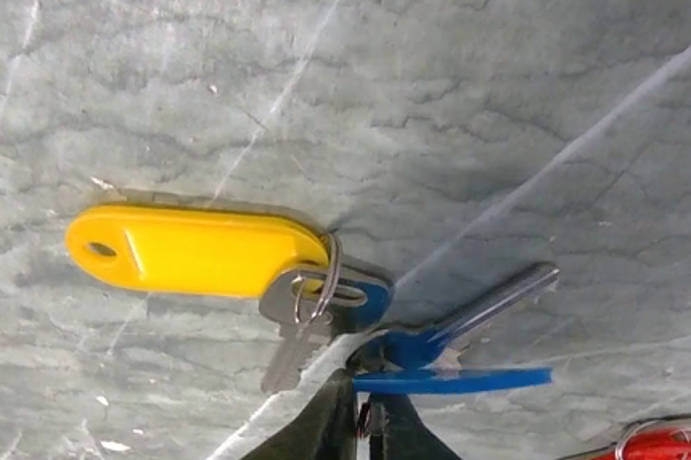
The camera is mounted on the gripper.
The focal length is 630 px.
Question: Because of the yellow key at 134,246, which side of the frame is the safe lane, right or left?
Answer: right

Question: After a horizontal flip of the picture, would the blue tag at 470,380 sit further to the right or left than the yellow key at 134,246?
Answer: left

Question: If the blue tag at 470,380 were nudged away from the picture's centre line, which way would it travel, left or right?
Answer: right

